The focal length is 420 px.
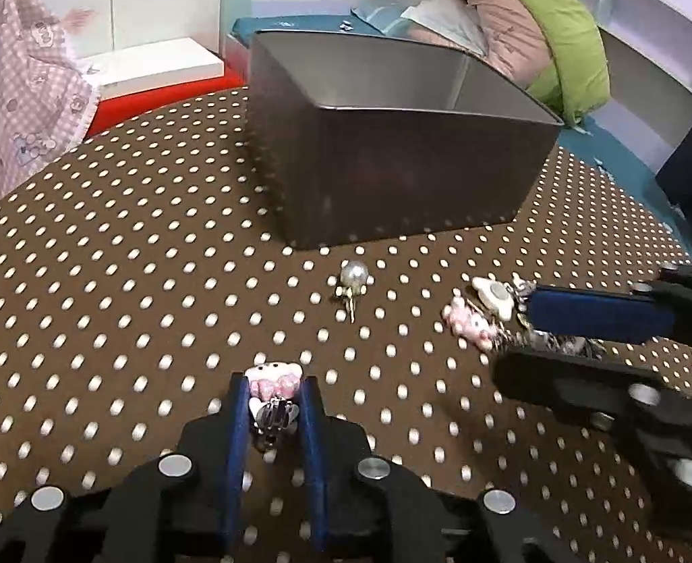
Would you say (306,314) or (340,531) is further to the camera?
(306,314)

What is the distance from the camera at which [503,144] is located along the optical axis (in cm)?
17.6

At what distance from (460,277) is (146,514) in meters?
0.166

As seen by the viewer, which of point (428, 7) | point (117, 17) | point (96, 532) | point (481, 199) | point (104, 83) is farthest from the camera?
point (428, 7)

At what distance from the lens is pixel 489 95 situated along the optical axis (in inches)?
9.00

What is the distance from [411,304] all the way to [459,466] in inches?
2.74

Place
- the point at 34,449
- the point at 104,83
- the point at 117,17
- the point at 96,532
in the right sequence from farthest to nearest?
the point at 117,17
the point at 104,83
the point at 34,449
the point at 96,532

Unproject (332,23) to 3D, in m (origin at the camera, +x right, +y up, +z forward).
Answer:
(-0.013, 0.949, 1.320)

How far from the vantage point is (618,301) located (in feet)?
0.417

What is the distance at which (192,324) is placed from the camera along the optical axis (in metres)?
0.143

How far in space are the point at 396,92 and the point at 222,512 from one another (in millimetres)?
245

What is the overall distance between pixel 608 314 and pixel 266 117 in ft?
0.549

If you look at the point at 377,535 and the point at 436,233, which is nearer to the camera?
the point at 377,535

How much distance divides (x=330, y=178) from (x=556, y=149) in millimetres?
282

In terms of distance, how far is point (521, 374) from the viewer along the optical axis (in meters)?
0.117

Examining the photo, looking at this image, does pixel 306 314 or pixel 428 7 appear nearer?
pixel 306 314

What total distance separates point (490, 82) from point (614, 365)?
19.3cm

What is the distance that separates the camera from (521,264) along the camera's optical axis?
21.2 cm

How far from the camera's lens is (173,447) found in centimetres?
11.3

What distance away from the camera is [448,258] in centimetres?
19.8

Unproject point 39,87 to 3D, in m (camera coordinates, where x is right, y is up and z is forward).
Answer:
(-0.714, 0.482, 0.713)

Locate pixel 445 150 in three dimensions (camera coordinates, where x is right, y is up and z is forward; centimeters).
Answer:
(4.3, 5.4, 16.5)

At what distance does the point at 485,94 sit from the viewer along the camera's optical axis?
23.2cm
